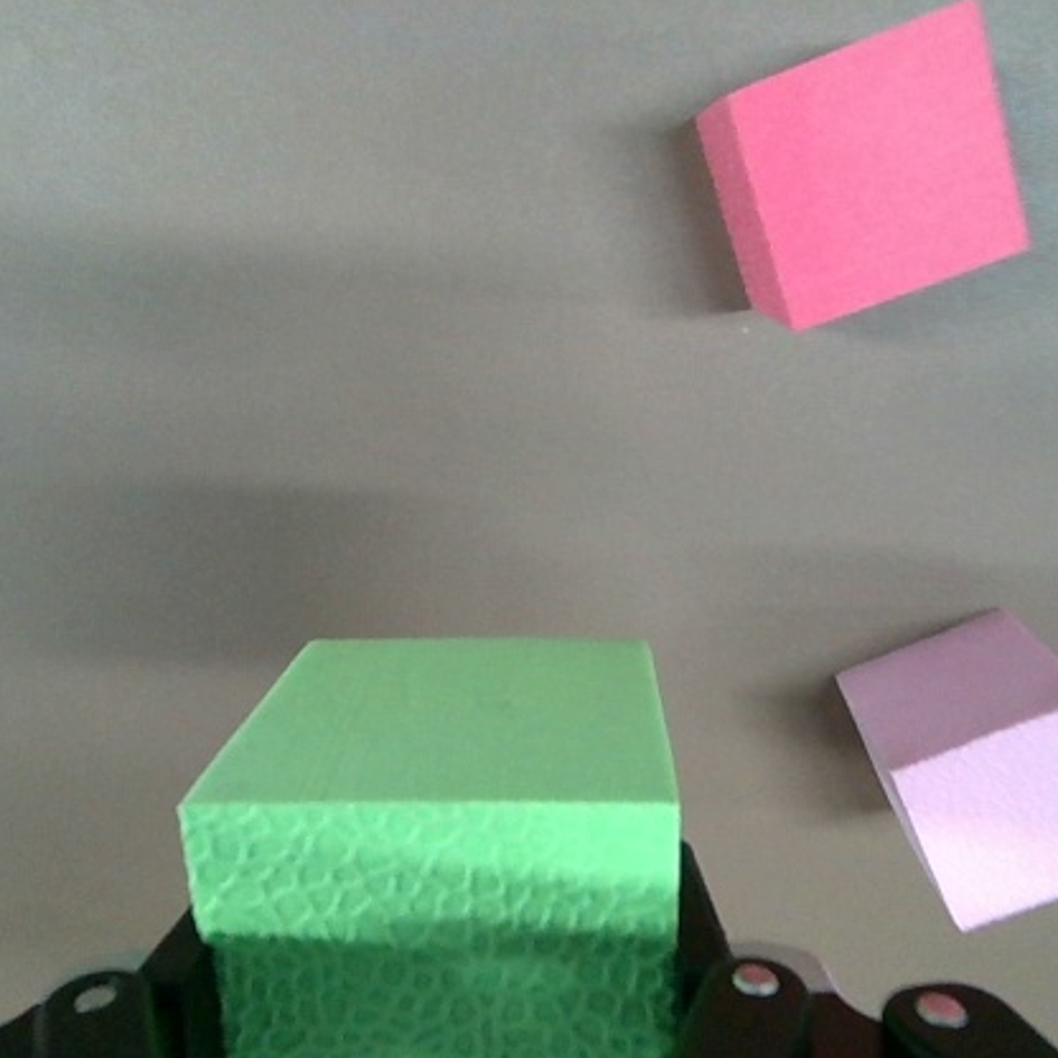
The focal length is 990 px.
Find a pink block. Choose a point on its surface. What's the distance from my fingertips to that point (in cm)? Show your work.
Where the fingertips would meet: pixel (462, 878), depth ≈ 16.4 cm
Pink block: pixel (863, 166), depth ≈ 23.4 cm
Forward = object depth − fingertip depth = 23.4 − 16.4 = 7.0 cm
Right of the fingertips ≈ 9.1 cm
Down from the fingertips ≈ -14.4 cm
Straight-line distance = √(forward² + right² + down²) = √(7.0² + 9.1² + (-14.4)²) = 18.4 cm
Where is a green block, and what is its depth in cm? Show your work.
Location: (433, 832)
Edges: (192, 883), (677, 883)
Size in the image = 677 − 192 = 485 px
Real size ≈ 6.1 cm
Depth = focal length × real size / size in the image = 990 × 6.1 / 485 = 12.5 cm
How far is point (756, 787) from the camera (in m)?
0.353
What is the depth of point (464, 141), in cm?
29.5
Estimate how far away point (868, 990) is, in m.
0.377
